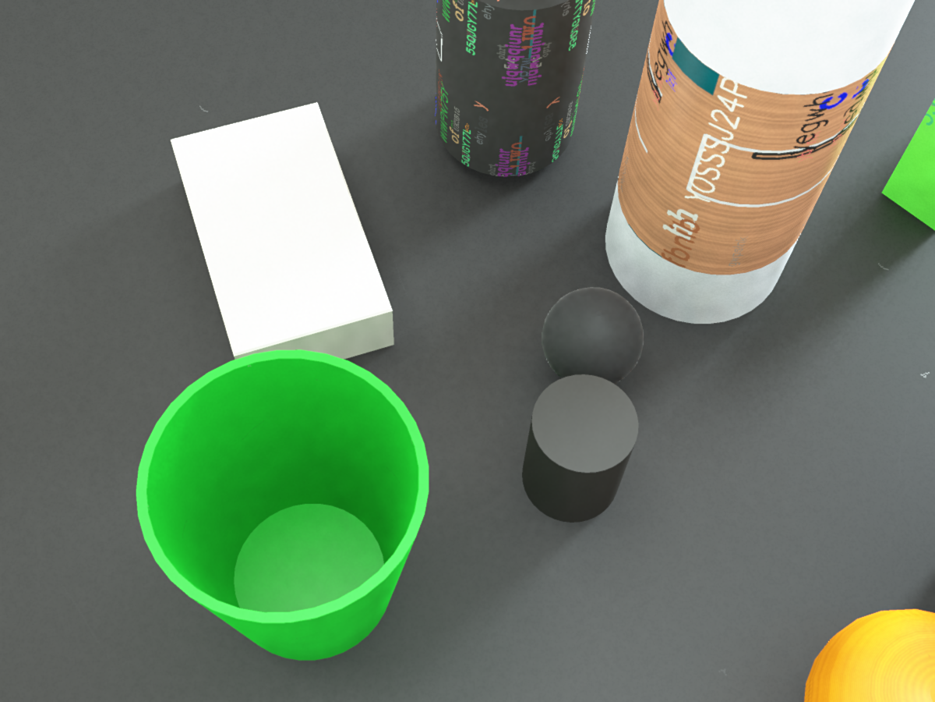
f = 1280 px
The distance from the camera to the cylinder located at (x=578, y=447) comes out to forty-five centimetres.
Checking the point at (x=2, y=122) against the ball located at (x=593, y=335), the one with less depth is the ball located at (x=593, y=335).
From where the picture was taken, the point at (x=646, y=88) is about forty-four centimetres away.
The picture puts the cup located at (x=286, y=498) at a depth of forty-eight centimetres.
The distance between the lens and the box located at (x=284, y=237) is fifty-one centimetres.
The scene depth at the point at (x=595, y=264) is fifty-four centimetres.
